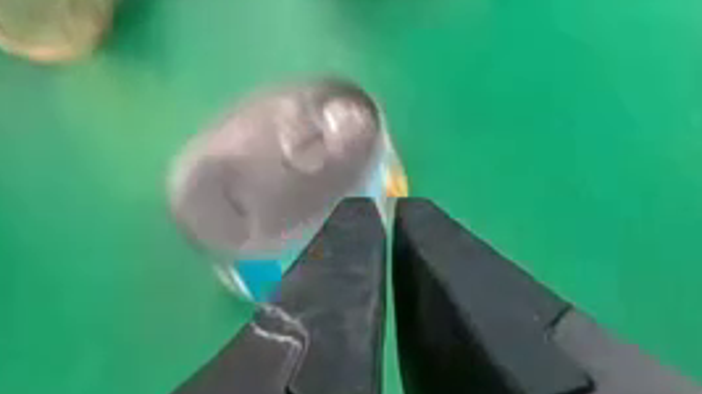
What's the z-distance of the surface at (443, 122) from the camera? Answer in centimeters.
=> 34.4 cm.
How far back from the lens is the surface at (172, 14)? Answer in centimeters.
=> 47.1 cm.
What's the depth to the surface at (314, 200)? Answer in centimeters.
=> 29.1 cm.
Compute the norm of the vector from the surface at (172, 14) to the surface at (248, 153). Answer in centimeters.
=> 18.8 cm.
What's the range from the camera to the surface at (248, 153)? Answer in centimeters.
=> 31.6 cm.
Which of the surface at (682, 321) or the surface at (548, 116) is the shorter distance from the camera?
=> The surface at (682, 321).
The surface at (151, 61) — depth? Answer in centimeters.
=> 44.4 cm.
